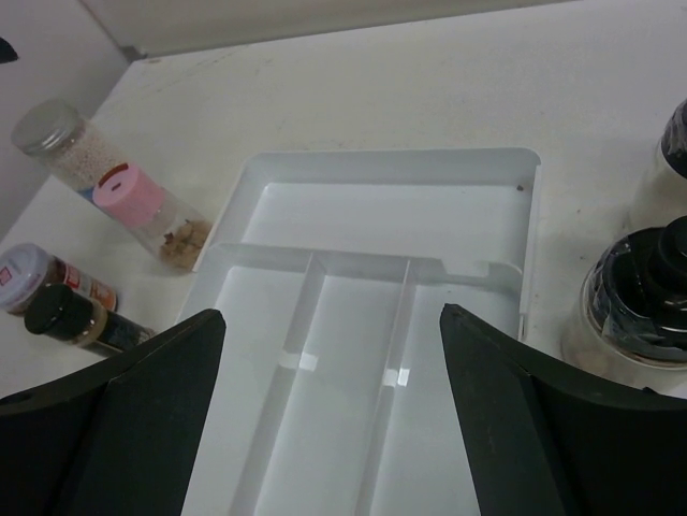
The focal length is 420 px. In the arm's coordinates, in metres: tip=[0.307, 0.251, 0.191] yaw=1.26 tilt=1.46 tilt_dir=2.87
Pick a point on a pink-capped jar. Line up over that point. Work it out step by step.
Pink-capped jar: at (163, 223)
Spot straight below the gripper: (422, 422)
Gap right in the image ≈ -0.199 m
Gap up in the image ≈ 0.169 m
Image right, in the arm's axes = (cos(yaw), sin(yaw)) = (cos(1.26), sin(1.26)) = (0.306, 0.952)
Image up, in the arm's axes = (-sin(yaw), cos(yaw)) = (-0.952, 0.306)
Move = gap right × image right + gap up × image up = -0.199 × (0.306, 0.952) + 0.169 × (-0.952, 0.306) = (-0.222, -0.138) m
New position = tip + move = (0.307, 0.251) + (-0.222, -0.138) = (0.085, 0.113) m
Length of the move = √((-0.222)² + (-0.138)²) = 0.261 m
Lined up before the move (within 0.02 m)? 0.261 ≥ 0.02, so no
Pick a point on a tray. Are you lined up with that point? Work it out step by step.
Tray: at (337, 255)
Spot straight below the gripper: (422, 422)
Gap right in the image ≈ -0.048 m
Gap up in the image ≈ 0.122 m
Image right, in the arm's axes = (cos(yaw), sin(yaw)) = (cos(1.26), sin(1.26)) = (0.306, 0.952)
Image up, in the arm's axes = (-sin(yaw), cos(yaw)) = (-0.952, 0.306)
Move = gap right × image right + gap up × image up = -0.048 × (0.306, 0.952) + 0.122 × (-0.952, 0.306) = (-0.131, -0.008) m
New position = tip + move = (0.307, 0.251) + (-0.131, -0.008) = (0.176, 0.243) m
Length of the move = √((-0.131)² + (-0.008)²) = 0.131 m
Lined up (within 0.02 m)? 0.131 ≥ 0.02, so no
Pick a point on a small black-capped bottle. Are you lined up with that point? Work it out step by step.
Small black-capped bottle: at (75, 319)
Spot straight below the gripper: (422, 422)
Gap right in the image ≈ -0.235 m
Gap up in the image ≈ 0.072 m
Image right, in the arm's axes = (cos(yaw), sin(yaw)) = (cos(1.26), sin(1.26)) = (0.306, 0.952)
Image up, in the arm's axes = (-sin(yaw), cos(yaw)) = (-0.952, 0.306)
Move = gap right × image right + gap up × image up = -0.235 × (0.306, 0.952) + 0.072 × (-0.952, 0.306) = (-0.140, -0.202) m
New position = tip + move = (0.307, 0.251) + (-0.140, -0.202) = (0.167, 0.049) m
Length of the move = √((-0.140)² + (-0.202)²) = 0.246 m
Lined up (within 0.02 m)? 0.246 ≥ 0.02, so no
